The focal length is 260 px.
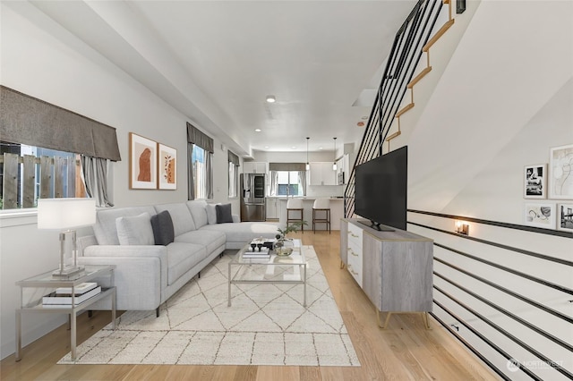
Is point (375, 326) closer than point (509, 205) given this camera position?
Yes

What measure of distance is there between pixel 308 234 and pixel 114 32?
5.73m

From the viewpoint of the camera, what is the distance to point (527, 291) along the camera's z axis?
3.27 m

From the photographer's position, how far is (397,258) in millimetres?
2207

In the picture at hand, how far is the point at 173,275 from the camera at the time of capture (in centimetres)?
260

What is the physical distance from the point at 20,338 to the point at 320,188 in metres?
9.04

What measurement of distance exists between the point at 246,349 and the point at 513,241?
3477 mm

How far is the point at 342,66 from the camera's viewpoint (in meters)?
3.51

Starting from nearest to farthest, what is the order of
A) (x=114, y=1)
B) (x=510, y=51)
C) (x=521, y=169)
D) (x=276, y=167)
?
(x=510, y=51)
(x=114, y=1)
(x=521, y=169)
(x=276, y=167)

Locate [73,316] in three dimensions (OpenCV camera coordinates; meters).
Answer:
(-1.48, 0.87, 1.83)

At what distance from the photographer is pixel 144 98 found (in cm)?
360

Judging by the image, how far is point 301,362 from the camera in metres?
1.80

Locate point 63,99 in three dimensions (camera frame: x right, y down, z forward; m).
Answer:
(-2.00, -0.81, 2.36)

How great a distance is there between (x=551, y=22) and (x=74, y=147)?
11.5 ft

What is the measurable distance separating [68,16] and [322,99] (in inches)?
140

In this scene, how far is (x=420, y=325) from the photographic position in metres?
2.31

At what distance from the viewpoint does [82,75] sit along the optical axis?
255 centimetres

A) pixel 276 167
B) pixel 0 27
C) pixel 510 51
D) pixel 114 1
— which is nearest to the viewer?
pixel 510 51

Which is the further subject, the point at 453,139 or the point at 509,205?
the point at 509,205

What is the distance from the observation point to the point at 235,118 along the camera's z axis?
6086mm

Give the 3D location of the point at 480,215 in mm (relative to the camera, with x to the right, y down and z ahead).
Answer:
(2699, 355, 3664)

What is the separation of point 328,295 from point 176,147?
3.49 m

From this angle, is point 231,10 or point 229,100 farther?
point 229,100
